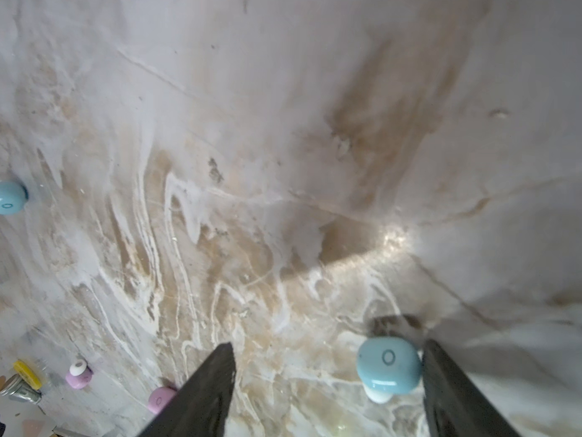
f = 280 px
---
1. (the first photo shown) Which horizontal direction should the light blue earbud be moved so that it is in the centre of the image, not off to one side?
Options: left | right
right
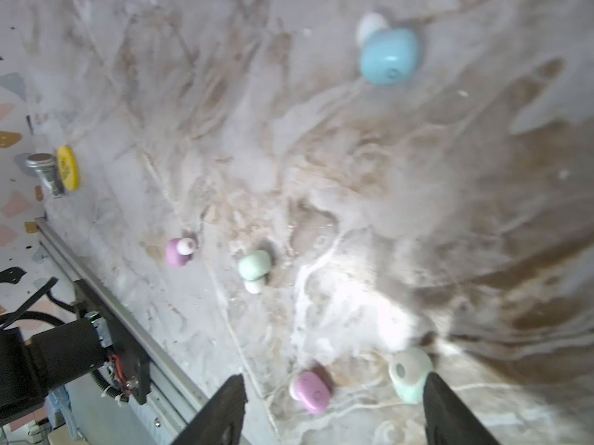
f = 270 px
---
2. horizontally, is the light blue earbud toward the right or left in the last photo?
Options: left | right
right
